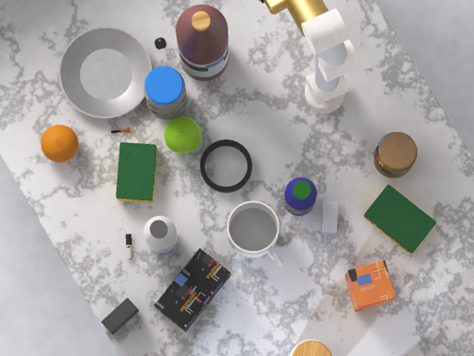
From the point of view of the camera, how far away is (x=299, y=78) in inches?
136.49

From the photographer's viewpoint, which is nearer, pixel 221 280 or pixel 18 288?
pixel 221 280

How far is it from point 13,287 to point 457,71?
3.619 ft

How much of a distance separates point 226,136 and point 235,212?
15.3cm

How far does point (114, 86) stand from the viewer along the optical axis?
11.357ft

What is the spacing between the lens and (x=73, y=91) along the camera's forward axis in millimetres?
3450

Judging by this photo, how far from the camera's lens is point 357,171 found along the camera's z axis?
3.445 metres

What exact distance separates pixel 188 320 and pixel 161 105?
0.373m

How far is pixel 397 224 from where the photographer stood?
340.7cm

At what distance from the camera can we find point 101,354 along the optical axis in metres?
4.277

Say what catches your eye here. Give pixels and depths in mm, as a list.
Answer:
- sponge [136,172]: 3406 mm
- box [120,316]: 3351 mm

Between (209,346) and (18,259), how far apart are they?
39.70 inches

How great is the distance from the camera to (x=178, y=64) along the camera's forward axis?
11.387 feet

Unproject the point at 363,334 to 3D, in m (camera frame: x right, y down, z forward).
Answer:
(0.222, 0.274, 3.407)

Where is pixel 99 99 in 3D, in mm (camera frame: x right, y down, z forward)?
(-245, -139, 3458)

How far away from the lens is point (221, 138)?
3453 mm

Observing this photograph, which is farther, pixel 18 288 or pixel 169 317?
pixel 18 288
